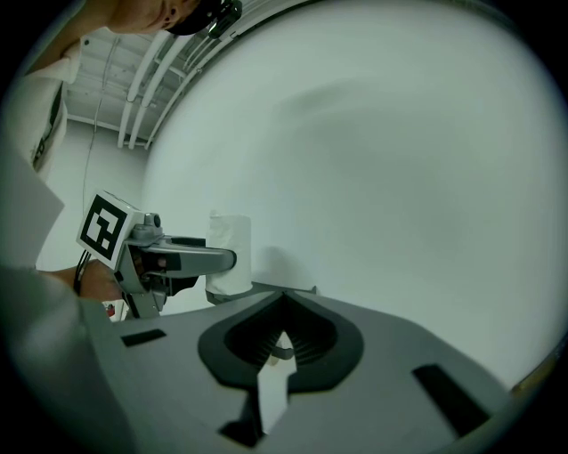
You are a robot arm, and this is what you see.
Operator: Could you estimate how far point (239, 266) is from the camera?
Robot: about 15.5 centimeters
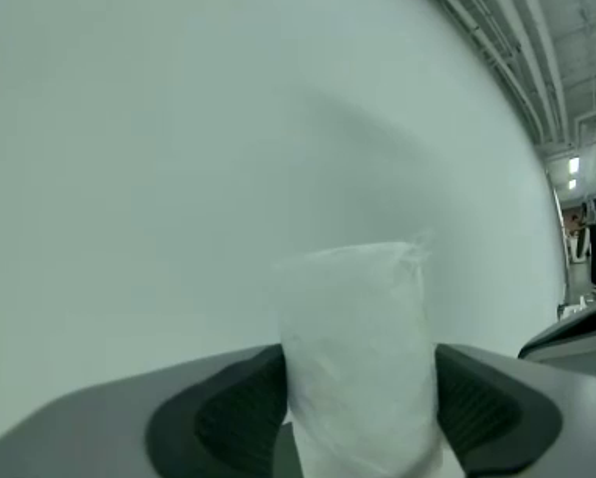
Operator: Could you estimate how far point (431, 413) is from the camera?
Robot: about 7.0 centimeters
